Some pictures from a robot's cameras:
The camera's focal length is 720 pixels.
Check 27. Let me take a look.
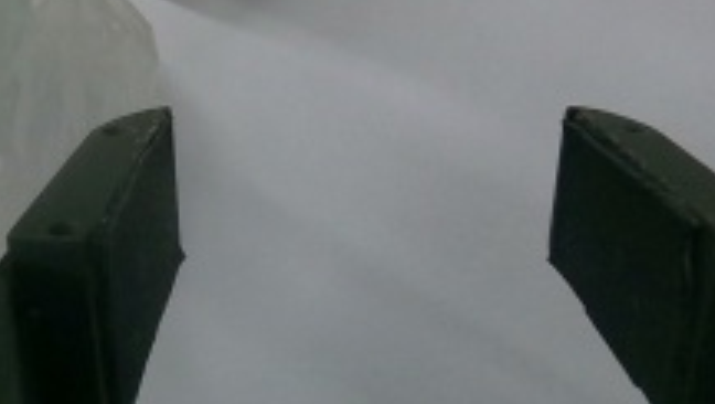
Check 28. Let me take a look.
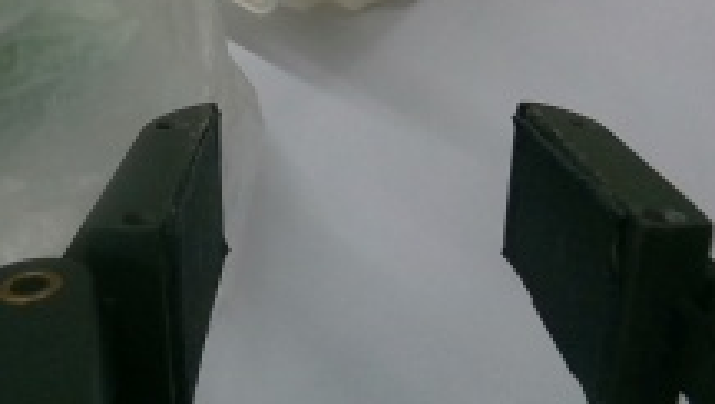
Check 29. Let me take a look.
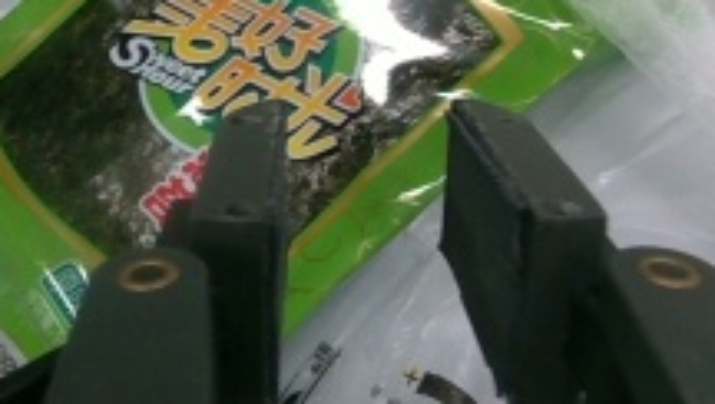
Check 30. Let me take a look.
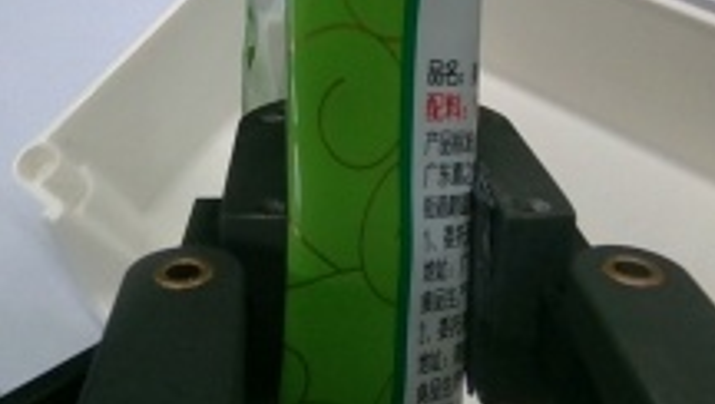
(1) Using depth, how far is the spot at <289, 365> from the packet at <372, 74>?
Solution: 3.3cm
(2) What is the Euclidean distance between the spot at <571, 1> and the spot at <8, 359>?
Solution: 28.4cm
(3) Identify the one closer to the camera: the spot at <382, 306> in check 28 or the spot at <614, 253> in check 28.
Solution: the spot at <614, 253> in check 28
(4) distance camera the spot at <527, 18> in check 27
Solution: 19.6cm
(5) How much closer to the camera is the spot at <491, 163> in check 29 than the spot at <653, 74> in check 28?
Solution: 15.9cm
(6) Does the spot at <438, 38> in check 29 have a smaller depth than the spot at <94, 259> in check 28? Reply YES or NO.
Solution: NO
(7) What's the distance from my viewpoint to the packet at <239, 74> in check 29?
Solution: 15.2cm
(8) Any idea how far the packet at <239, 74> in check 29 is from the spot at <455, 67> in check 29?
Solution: 4.6cm
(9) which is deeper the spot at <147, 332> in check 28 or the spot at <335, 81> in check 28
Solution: the spot at <335, 81> in check 28
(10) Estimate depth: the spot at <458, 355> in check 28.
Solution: 21.2cm
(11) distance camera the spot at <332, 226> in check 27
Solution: 17.9cm
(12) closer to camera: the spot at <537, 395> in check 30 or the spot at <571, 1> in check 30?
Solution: the spot at <537, 395> in check 30
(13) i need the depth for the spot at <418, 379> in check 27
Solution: 16.1cm
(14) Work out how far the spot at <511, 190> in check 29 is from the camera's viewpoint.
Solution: 7.6cm
